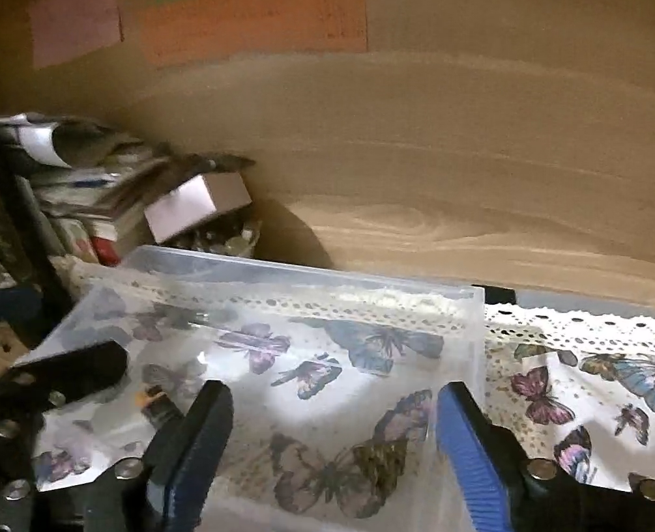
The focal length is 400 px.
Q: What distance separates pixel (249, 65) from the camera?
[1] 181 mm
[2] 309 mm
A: [2]
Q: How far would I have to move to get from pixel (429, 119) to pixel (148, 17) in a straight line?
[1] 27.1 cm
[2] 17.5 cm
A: [1]
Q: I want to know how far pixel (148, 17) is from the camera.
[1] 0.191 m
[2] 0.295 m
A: [2]
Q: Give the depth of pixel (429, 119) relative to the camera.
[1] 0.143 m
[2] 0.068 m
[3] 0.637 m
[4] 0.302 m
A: [4]
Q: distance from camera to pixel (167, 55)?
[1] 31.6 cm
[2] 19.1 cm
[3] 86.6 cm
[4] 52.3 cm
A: [1]
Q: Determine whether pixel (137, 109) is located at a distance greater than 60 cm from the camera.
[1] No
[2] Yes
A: [1]
